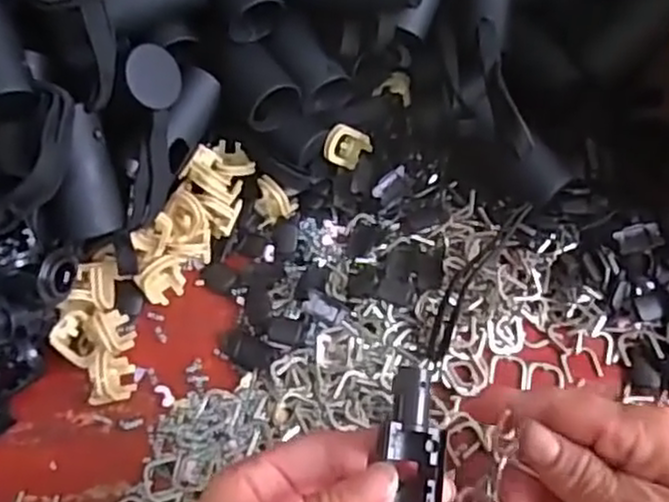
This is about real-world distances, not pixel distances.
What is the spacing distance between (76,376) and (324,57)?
202 millimetres

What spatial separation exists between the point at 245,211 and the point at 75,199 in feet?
0.30

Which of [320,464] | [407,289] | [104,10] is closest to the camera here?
[320,464]

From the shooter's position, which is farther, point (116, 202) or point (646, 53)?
point (646, 53)

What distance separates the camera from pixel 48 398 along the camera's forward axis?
360mm

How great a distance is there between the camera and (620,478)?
0.27 metres

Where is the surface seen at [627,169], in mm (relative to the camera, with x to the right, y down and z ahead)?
(155, -43, 380)

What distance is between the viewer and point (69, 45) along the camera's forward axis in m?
0.36

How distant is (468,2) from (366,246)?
143mm

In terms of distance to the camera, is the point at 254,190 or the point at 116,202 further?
the point at 254,190

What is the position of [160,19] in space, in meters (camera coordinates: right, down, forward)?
(-0.083, -0.111, 0.344)

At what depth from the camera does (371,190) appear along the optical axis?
38.4 centimetres

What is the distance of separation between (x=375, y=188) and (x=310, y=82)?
0.214 feet

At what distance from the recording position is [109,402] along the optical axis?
355 millimetres

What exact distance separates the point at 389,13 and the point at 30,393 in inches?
10.08

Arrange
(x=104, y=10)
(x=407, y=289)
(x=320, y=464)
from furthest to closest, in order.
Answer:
(x=407, y=289), (x=104, y=10), (x=320, y=464)

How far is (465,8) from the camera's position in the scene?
1.259 ft

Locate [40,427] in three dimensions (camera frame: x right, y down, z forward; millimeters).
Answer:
(-140, 83, 356)

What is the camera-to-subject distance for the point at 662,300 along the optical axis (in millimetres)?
369

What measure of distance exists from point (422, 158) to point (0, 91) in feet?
0.68

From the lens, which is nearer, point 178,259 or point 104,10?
point 104,10

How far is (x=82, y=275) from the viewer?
1.206 ft

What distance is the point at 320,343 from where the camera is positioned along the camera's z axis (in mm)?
367
